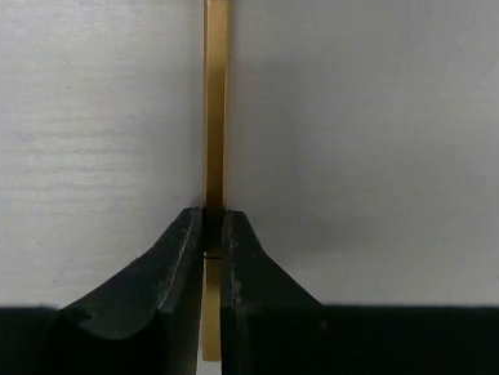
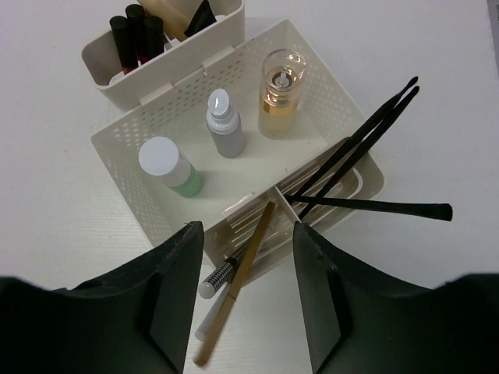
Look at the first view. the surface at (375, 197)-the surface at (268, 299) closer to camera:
surface at (268, 299)
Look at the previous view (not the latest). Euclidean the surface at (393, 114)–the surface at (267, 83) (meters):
0.036
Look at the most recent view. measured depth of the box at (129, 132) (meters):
0.273
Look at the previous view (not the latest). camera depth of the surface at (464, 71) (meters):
0.133
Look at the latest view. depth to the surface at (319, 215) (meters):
0.230
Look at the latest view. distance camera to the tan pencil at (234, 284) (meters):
0.184
